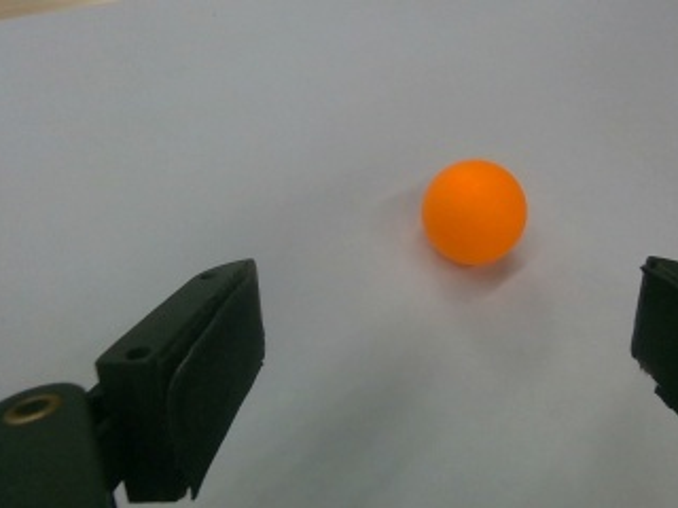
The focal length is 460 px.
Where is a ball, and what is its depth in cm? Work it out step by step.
Location: (473, 212)
Edge pixels: (474, 159), (474, 267)
Apparent size = 267 - 159 = 108 px
Real size: about 4.0 cm
Depth = focal length * real size / apparent size = 460 * 4.0 / 108 = 17.0 cm
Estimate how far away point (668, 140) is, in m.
0.251
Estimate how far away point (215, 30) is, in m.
0.267
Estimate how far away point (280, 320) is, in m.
0.163
